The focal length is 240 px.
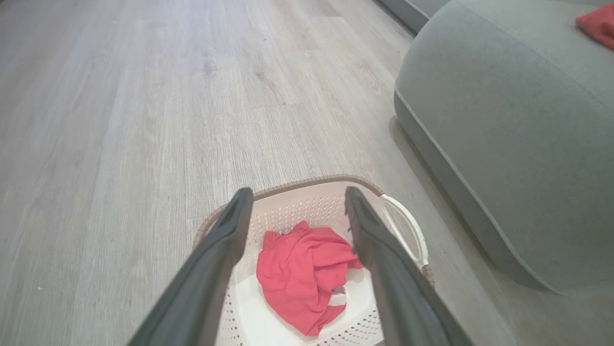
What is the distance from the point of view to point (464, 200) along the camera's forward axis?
466mm

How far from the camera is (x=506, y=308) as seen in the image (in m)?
0.436

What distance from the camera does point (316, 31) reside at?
3.389 feet

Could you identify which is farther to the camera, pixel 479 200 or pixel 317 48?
pixel 317 48

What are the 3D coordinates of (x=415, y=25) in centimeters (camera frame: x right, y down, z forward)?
(51.2, -65.0, 107.5)

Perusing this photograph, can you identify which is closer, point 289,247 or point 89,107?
point 289,247

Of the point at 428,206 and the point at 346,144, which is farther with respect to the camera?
the point at 346,144

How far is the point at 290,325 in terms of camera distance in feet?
1.231

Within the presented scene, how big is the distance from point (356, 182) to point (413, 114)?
290 mm

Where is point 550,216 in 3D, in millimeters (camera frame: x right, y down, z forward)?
(351, 74, 317)

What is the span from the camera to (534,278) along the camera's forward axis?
1.170 feet

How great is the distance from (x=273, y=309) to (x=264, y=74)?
0.685 m

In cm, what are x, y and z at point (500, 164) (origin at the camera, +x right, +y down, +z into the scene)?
(32.2, -0.1, 37.8)

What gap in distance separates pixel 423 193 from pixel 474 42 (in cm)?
33.6

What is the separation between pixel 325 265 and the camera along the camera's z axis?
392mm

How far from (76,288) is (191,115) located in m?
0.442

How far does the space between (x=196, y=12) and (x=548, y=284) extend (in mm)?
1388

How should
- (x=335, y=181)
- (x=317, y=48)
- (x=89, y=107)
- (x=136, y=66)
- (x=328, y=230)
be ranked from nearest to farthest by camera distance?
(x=335, y=181) → (x=328, y=230) → (x=89, y=107) → (x=136, y=66) → (x=317, y=48)

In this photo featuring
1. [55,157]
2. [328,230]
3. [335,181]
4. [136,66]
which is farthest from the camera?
[136,66]

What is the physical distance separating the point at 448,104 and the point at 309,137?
0.332 meters

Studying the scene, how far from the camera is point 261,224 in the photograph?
0.405m

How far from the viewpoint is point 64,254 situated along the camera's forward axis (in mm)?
404

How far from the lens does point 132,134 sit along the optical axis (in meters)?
0.577
